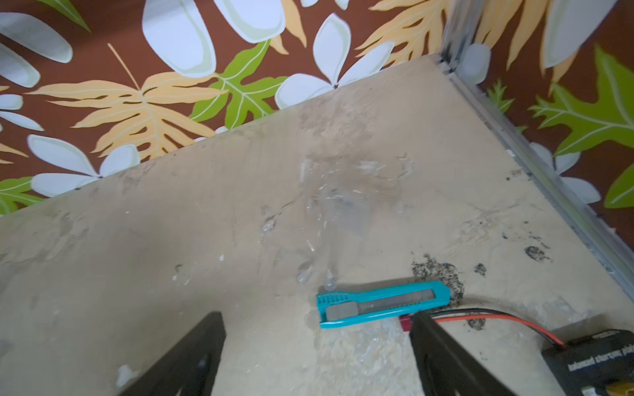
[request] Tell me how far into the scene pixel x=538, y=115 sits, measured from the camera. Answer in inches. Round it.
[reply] 12
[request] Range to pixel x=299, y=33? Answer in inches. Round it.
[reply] 13
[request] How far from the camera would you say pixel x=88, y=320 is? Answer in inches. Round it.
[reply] 12
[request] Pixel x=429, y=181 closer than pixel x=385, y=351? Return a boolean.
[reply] false
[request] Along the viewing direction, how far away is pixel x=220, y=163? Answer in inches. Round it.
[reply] 15
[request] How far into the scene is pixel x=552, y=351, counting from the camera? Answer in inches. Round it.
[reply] 8
